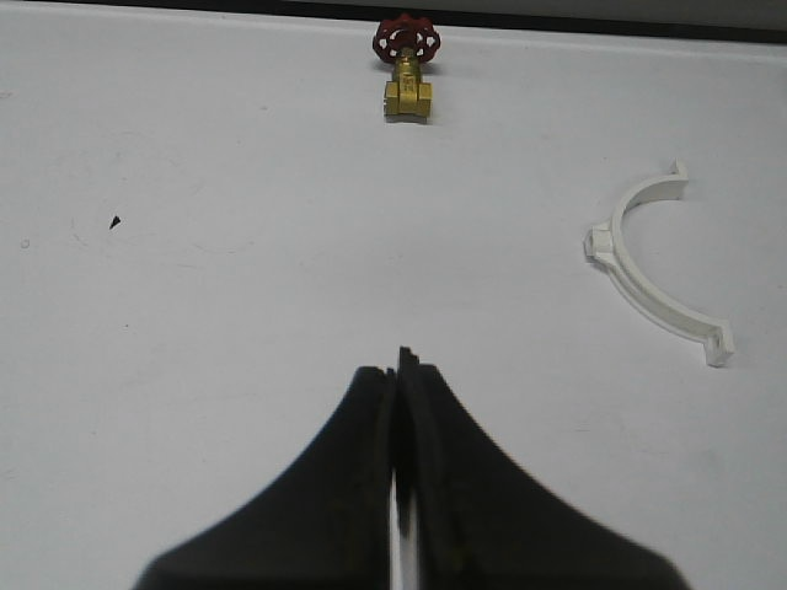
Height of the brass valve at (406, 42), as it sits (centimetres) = 4.0
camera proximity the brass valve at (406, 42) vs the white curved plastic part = white curved plastic part
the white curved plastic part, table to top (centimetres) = 1.6
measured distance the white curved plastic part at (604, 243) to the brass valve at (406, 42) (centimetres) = 21.7
